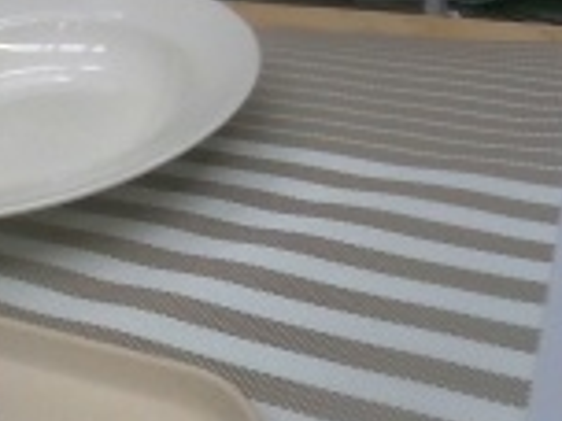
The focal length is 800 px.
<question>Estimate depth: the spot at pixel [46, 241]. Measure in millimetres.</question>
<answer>303 millimetres</answer>
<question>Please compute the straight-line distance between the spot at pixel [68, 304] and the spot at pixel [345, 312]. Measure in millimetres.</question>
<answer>96 millimetres</answer>
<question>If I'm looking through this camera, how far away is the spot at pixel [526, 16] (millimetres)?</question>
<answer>1900 millimetres</answer>
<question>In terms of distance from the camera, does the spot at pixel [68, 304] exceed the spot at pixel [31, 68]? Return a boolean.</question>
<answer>false</answer>
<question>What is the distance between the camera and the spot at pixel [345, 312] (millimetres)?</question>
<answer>267 millimetres</answer>
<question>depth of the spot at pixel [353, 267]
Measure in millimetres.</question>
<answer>285 millimetres</answer>
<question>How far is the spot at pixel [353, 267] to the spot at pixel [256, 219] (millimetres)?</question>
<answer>46 millimetres</answer>
